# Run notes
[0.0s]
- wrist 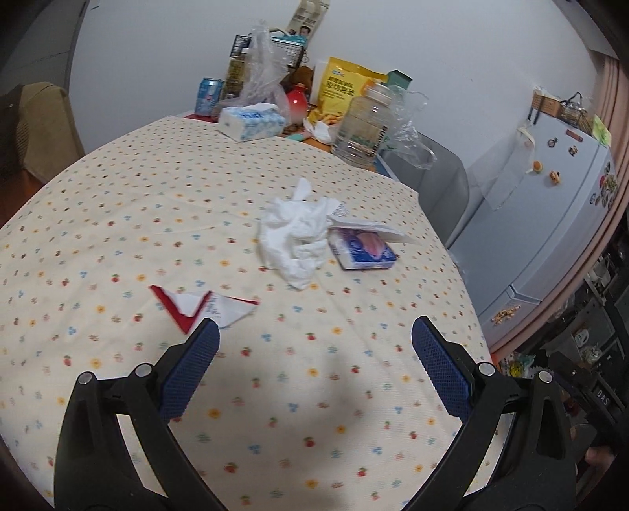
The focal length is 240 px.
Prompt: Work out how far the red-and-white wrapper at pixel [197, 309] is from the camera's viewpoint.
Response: about 16.8 centimetres

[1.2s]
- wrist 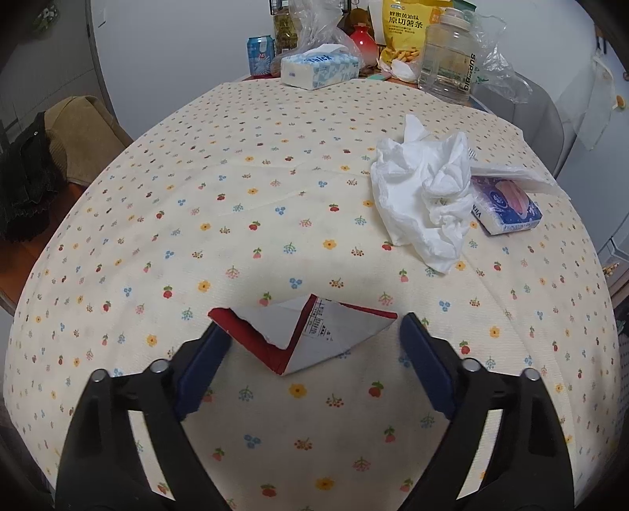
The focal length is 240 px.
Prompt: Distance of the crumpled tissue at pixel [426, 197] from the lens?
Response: about 13.2 centimetres

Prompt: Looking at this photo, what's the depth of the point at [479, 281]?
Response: about 13.3 centimetres

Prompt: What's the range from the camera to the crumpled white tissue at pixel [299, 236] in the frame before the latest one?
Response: about 22.1 centimetres

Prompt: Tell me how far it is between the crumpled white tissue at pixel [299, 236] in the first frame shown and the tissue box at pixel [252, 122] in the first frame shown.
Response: about 36.2 centimetres

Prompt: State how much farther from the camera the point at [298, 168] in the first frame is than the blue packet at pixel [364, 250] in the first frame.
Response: about 17.0 centimetres

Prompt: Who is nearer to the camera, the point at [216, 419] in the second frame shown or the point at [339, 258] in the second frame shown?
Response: the point at [216, 419] in the second frame shown

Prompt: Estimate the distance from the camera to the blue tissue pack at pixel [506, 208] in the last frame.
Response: about 14.9 centimetres

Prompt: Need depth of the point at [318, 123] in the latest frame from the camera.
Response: about 26.3 centimetres

